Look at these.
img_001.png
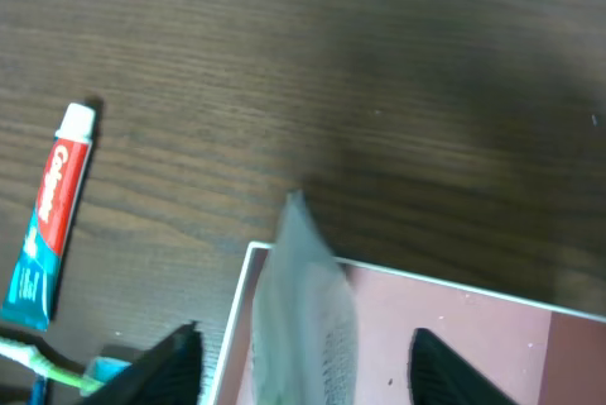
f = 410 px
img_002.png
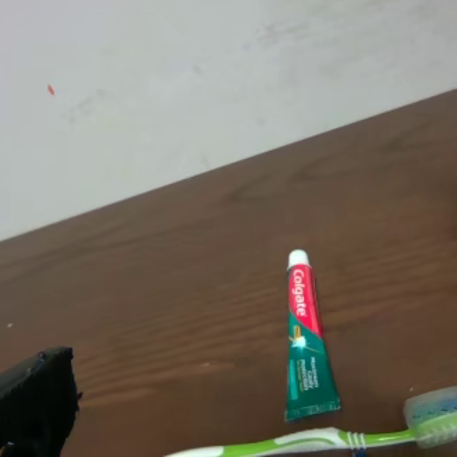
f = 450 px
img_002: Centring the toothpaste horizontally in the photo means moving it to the left.
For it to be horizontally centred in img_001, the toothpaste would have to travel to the right.
